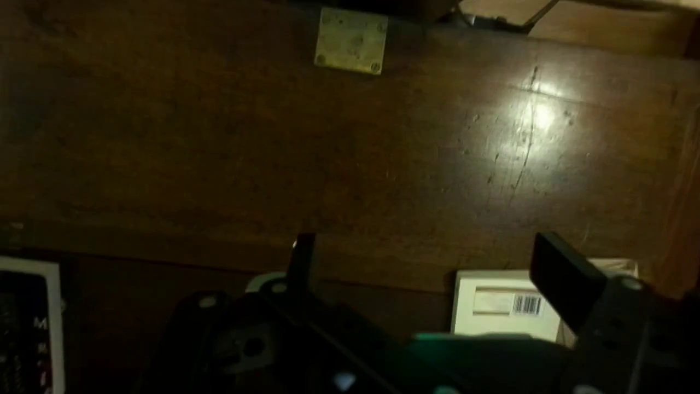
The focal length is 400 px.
For my depth test, please say which of pixel <407, 21> and pixel <114, 291> is the farther object.
pixel <114, 291>
Please determine how far apart pixel <114, 291> and pixel <356, 206> are.
14.4 inches
If I'm looking through this camera, how far away is pixel <141, 328>?
23.1 inches
Tell me how far into the scene pixel <97, 166> sits, measured from the camera.
20.6 inches
So how far away from us is pixel <369, 115> in this picture?
20.3 inches
Quick one: depth of pixel <356, 206>?
21.4 inches
What's the z-distance of pixel <348, 69> from the camera?
19.8 inches
